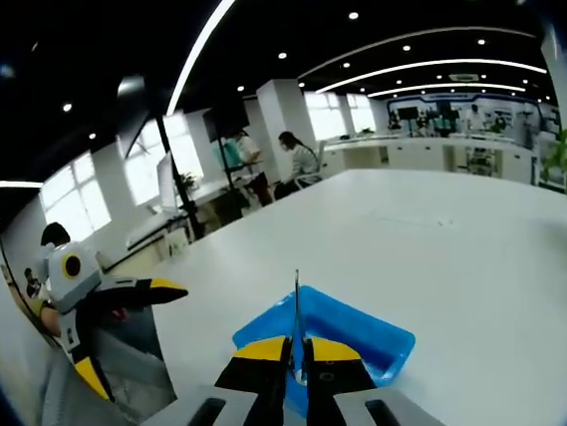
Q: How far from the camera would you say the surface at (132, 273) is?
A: About 248.5 centimetres
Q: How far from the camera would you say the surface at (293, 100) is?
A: About 384.9 centimetres
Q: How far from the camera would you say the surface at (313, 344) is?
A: About 8.4 centimetres
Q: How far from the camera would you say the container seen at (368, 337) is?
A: About 18.9 centimetres
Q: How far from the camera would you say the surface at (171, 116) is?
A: About 351.2 centimetres
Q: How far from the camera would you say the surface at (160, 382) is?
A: About 18.9 centimetres
